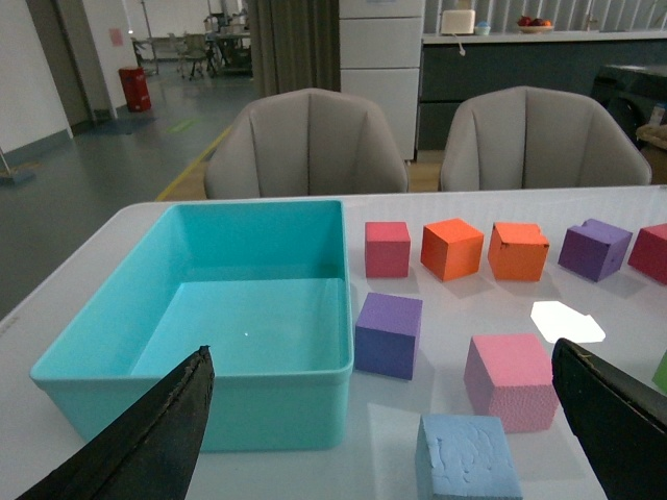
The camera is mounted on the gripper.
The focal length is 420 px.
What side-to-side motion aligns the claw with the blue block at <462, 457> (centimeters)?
7.8 cm to the right
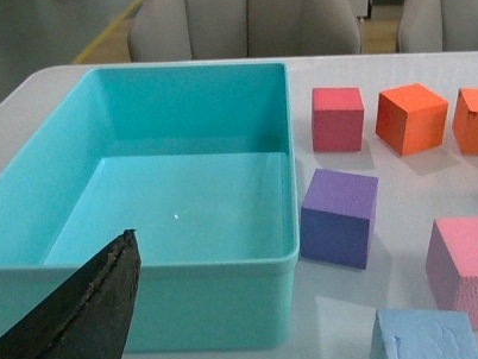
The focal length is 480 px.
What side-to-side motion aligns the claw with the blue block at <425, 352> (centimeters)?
7.9 cm to the right
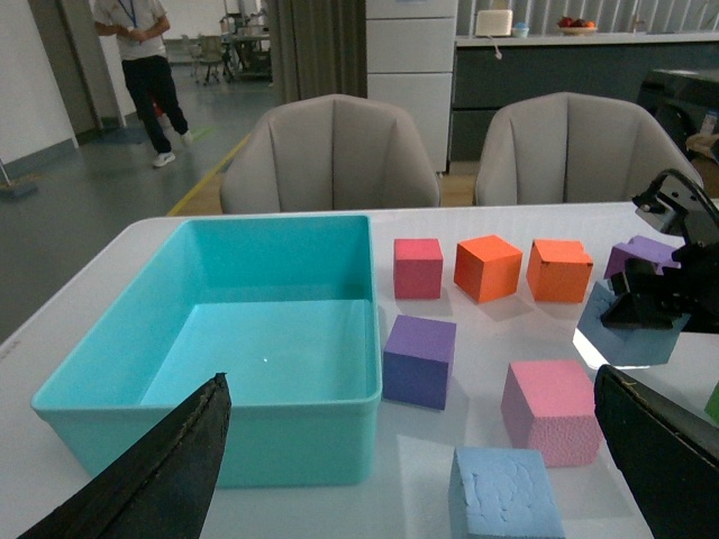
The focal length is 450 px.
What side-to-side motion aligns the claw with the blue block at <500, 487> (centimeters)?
8.0 cm to the right
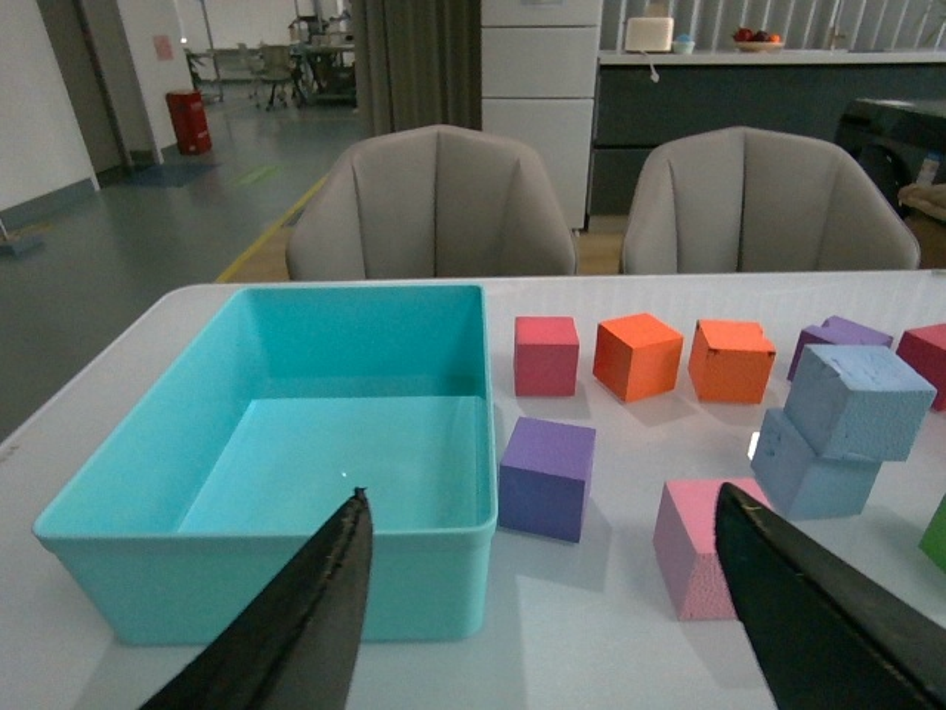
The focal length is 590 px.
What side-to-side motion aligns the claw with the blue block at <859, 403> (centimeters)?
24.0 cm to the right
